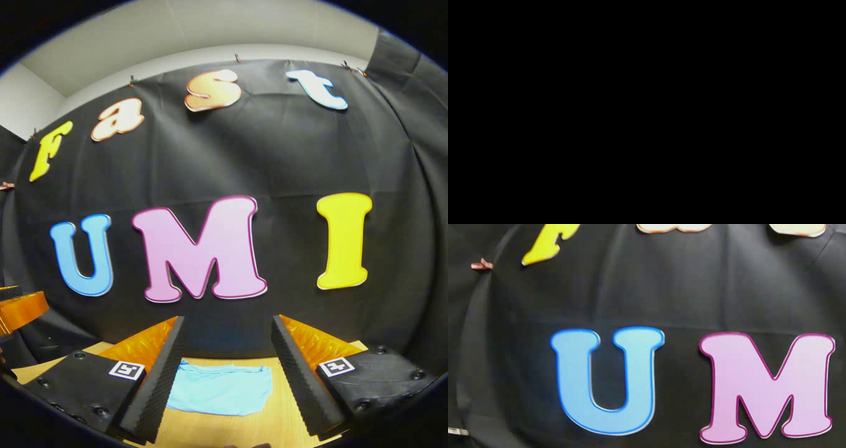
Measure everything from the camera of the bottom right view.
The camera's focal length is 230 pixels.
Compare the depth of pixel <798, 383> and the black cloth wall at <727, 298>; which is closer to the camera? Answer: Pixel <798, 383>.
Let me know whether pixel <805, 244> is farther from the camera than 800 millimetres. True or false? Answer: False.
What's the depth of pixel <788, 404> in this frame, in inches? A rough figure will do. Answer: 17 inches.
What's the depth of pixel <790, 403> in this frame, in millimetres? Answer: 422 millimetres.
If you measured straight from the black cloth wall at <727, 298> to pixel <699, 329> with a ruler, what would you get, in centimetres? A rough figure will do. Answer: 11 centimetres.
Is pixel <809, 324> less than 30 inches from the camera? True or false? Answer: True.
